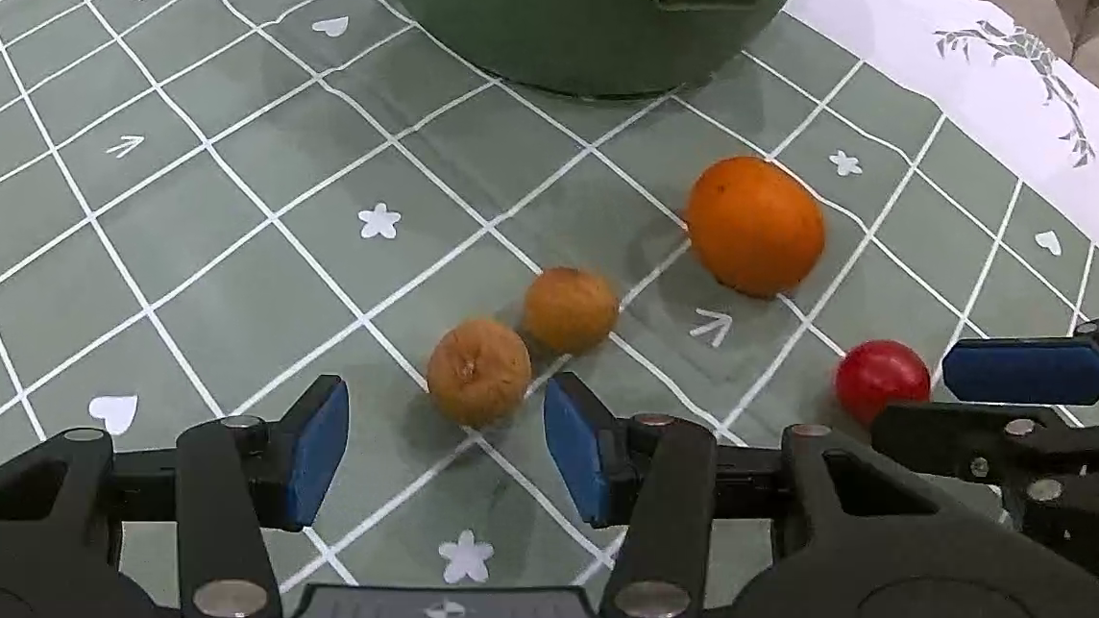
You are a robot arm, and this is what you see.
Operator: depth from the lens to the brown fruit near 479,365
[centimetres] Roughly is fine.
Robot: 17 centimetres
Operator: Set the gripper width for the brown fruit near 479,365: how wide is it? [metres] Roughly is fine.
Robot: 0.03 metres
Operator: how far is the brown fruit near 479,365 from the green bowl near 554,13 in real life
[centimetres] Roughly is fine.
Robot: 11 centimetres
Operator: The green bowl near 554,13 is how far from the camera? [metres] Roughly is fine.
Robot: 0.21 metres
